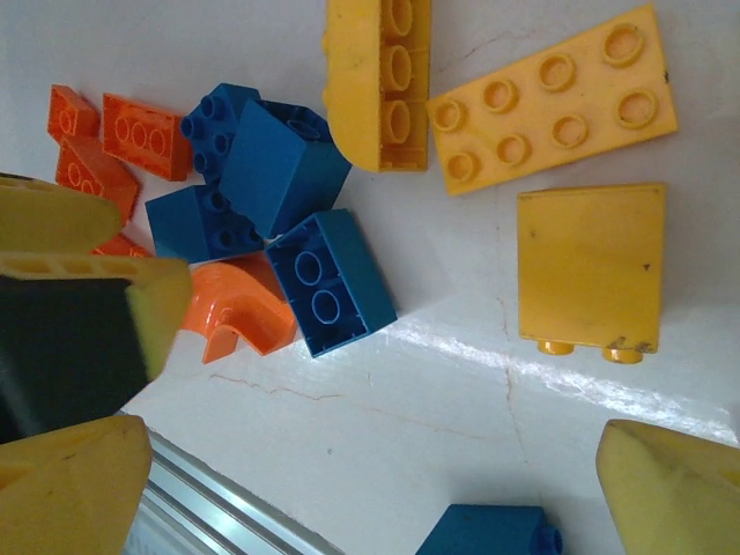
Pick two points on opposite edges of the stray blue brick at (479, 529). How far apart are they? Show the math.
True size ≈ 4.4 cm
Opposite edges: (433, 529), (559, 529)
Size in the image = 559 - 433 = 126 px
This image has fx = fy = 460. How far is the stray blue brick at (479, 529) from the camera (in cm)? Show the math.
Distance from the camera = focal length * true size / size in the image = 460 * 4.4 / 126 = 16.1 cm
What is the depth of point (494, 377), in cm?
16.0
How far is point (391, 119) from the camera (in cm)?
14.5
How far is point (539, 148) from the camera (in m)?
0.128
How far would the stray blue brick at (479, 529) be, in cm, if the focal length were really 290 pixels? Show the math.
Distance from the camera = focal length * true size / size in the image = 290 * 4.4 / 126 = 10.1 cm
